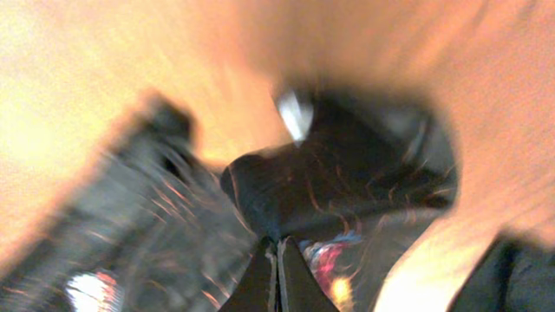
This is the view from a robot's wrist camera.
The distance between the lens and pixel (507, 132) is 221 mm.
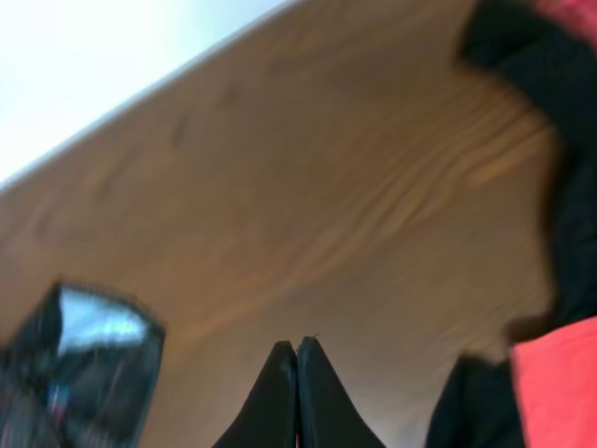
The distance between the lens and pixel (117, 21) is 453 mm.
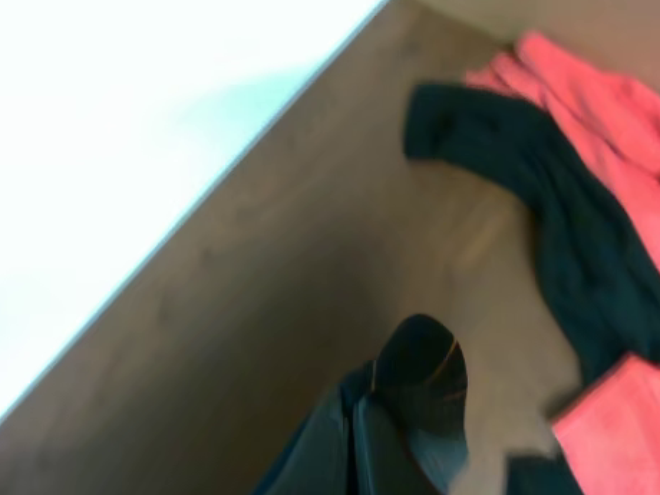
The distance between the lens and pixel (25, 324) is 586 mm.
